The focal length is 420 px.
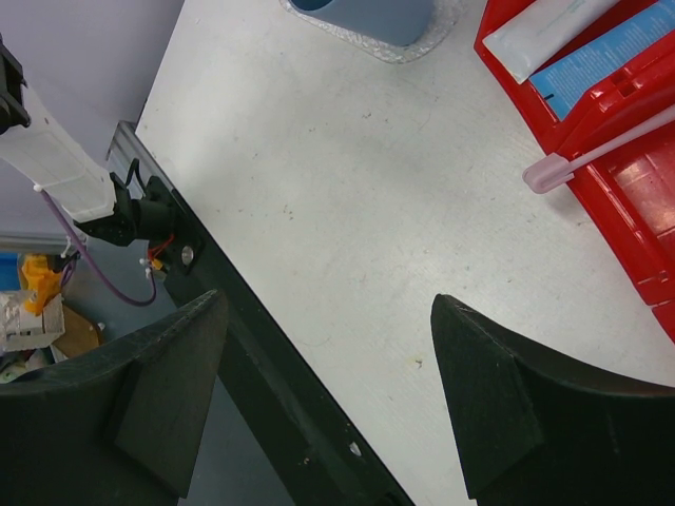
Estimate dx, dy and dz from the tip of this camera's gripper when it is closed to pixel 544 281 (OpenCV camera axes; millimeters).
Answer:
(172, 6, 183)

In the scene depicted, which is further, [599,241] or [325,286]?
[325,286]

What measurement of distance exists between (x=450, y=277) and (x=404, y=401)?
0.131 m

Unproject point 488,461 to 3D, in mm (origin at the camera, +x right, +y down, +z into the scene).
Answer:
(35, 48, 95)

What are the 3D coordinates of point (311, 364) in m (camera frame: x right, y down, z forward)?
(-0.027, 0.131, 0.484)

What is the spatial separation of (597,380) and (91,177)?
55.0cm

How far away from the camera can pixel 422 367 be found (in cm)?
39.5

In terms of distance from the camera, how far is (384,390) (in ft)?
1.378

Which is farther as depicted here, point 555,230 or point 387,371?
point 387,371

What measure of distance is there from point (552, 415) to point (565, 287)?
293 mm

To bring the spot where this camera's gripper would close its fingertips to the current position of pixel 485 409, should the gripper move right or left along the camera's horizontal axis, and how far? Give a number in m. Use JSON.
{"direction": "right", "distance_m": 0.038}

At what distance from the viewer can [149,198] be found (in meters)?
0.700

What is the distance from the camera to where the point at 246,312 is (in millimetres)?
558

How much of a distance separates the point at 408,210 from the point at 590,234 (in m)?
0.159

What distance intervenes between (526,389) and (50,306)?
1076mm

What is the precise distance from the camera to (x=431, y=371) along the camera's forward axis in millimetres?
389

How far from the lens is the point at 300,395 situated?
1.610ft

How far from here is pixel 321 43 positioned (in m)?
0.498

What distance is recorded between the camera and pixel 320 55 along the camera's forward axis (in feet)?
1.634

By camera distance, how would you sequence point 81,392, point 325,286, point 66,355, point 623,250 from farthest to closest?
point 66,355
point 325,286
point 623,250
point 81,392

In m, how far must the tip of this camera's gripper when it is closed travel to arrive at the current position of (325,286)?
0.327

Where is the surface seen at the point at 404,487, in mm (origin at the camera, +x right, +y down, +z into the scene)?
(67, 230, 400)

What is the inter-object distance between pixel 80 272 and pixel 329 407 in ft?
2.338

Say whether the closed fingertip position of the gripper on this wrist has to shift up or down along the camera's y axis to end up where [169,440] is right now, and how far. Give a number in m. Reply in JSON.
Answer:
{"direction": "down", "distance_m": 0.026}

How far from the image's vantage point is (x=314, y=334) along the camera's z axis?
482mm

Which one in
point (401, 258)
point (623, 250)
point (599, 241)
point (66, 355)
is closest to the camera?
point (623, 250)

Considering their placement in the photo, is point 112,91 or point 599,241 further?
point 112,91
